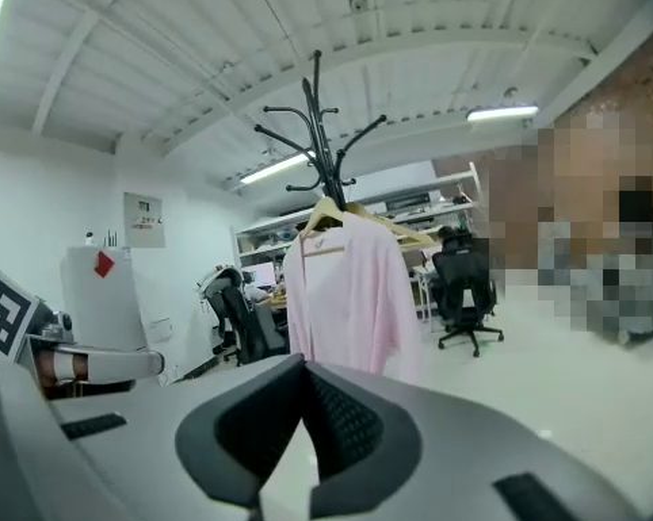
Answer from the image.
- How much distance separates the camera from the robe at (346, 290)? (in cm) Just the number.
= 46.6
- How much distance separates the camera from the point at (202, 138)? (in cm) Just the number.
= 207.3
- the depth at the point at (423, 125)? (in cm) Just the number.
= 266.9
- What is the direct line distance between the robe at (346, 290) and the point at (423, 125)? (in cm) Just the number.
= 338.8
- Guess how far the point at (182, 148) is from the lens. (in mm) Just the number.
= 1951
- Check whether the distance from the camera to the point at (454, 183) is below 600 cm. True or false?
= True.
